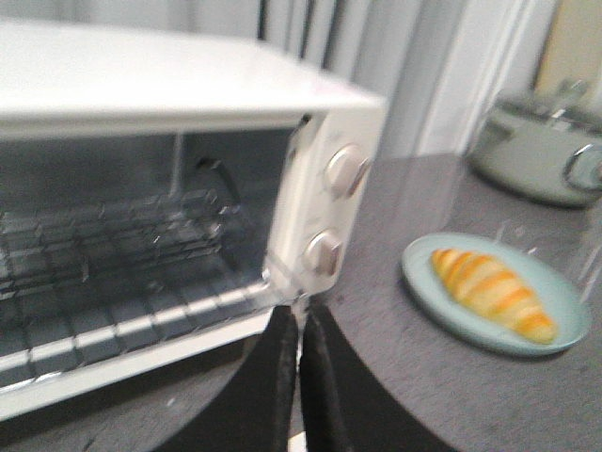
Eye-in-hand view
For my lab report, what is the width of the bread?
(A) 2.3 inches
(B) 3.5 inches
A

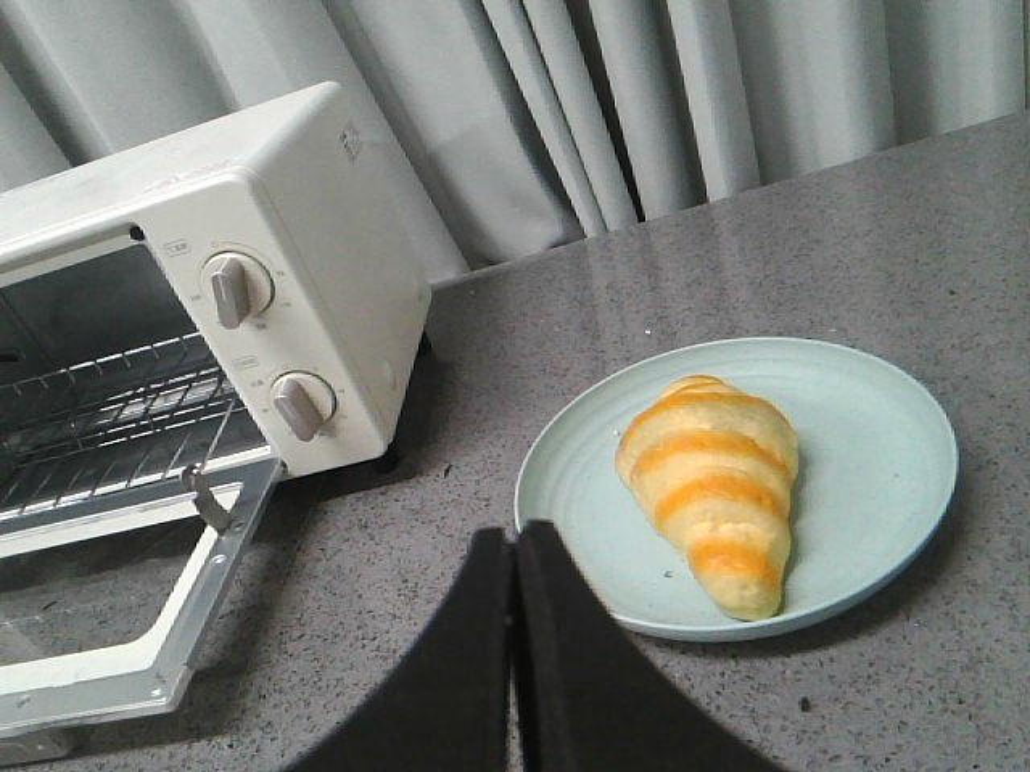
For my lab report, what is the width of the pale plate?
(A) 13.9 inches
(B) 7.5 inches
B

